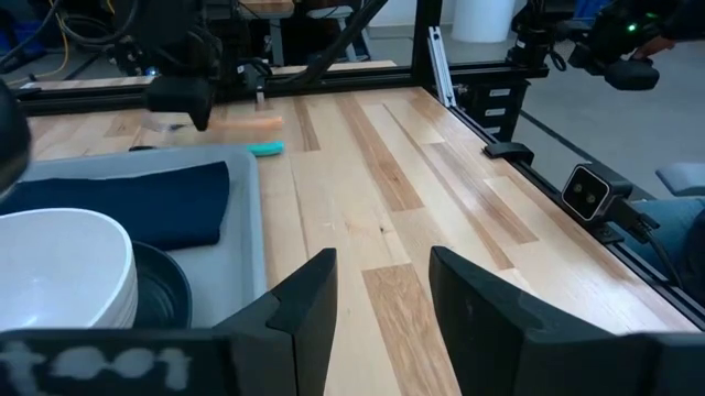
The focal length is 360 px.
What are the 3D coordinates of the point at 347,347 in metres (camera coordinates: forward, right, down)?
(0.253, -0.005, 0.104)

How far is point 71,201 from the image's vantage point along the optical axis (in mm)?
372

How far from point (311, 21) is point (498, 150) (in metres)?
1.555

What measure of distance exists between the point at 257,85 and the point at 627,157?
8.075 feet

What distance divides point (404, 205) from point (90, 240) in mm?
279

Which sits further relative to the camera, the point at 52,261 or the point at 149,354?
the point at 52,261

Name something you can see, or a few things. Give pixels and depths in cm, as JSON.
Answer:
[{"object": "dark plate", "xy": [166, 296], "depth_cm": 26.9}]

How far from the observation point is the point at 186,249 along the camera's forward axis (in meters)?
0.331

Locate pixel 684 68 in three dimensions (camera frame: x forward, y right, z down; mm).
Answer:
(3675, 3428, -1383)

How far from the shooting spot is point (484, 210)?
1.249 feet

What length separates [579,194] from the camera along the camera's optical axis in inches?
14.20

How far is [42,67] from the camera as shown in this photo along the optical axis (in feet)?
10.104

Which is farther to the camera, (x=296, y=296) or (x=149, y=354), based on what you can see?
(x=296, y=296)

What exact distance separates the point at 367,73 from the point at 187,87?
0.413 meters

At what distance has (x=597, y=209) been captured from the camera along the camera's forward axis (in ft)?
1.123

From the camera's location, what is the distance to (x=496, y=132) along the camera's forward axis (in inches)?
32.10

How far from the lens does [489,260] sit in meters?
0.322

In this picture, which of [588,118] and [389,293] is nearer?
[389,293]
